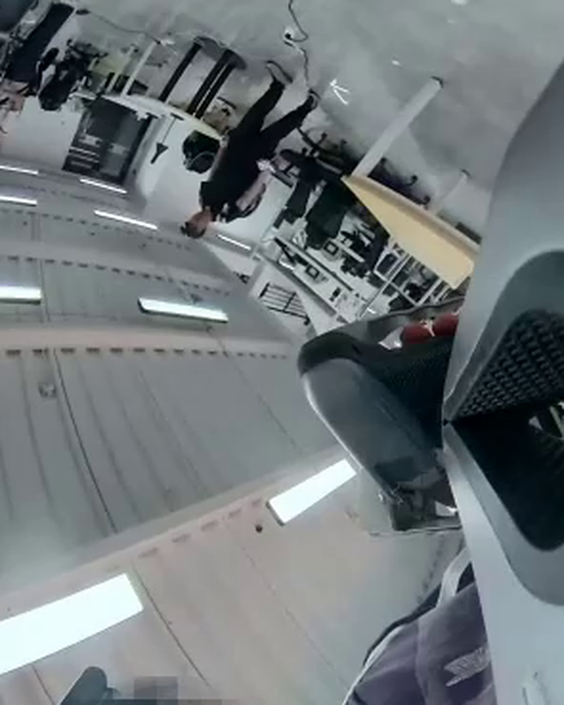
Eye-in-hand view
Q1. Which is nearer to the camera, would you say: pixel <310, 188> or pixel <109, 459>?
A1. pixel <109, 459>

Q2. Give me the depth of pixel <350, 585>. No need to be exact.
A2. 1.8 m

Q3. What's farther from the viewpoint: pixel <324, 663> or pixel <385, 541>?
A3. pixel <385, 541>

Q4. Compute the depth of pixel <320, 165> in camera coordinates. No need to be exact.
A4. 3.5 m

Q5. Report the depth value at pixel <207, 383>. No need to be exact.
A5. 3.1 m

